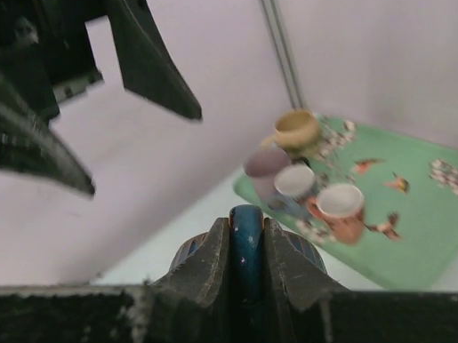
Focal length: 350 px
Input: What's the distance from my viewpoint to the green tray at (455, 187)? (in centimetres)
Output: Looks like 58.2cm.
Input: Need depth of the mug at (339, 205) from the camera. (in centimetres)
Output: Maybe 54.6cm.
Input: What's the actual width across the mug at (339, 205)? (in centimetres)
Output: The mug at (339, 205): about 8.9cm.
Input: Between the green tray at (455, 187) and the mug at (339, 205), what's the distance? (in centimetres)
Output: Approximately 21.2cm.
